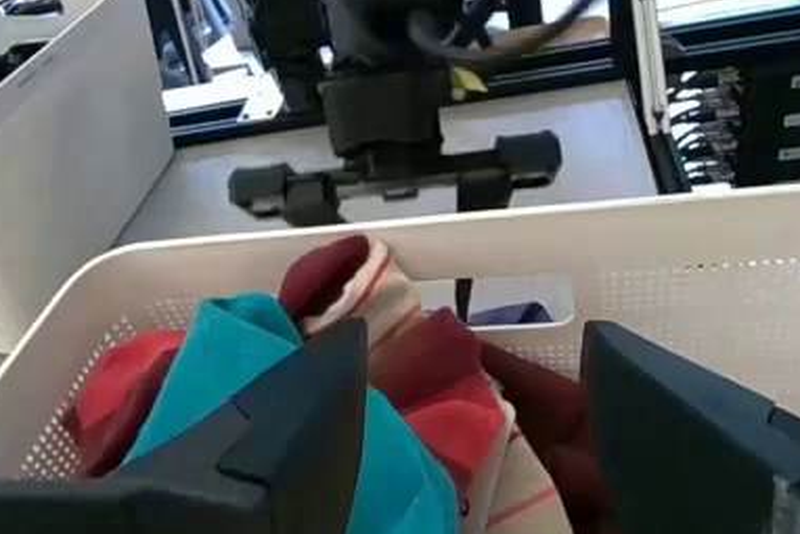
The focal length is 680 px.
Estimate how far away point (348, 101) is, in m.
0.350
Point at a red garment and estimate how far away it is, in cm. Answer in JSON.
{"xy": [116, 398], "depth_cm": 23.6}
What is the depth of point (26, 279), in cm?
55.5
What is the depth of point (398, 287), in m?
0.231
